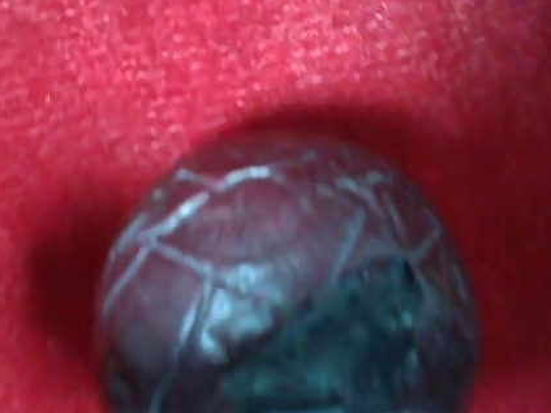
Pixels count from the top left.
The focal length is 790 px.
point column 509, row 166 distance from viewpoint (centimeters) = 14.6
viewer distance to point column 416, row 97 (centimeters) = 14.1
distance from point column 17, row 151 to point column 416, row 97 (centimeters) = 7.1
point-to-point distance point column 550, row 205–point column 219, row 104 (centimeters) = 6.3
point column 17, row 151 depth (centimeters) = 13.9
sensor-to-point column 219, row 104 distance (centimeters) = 13.9
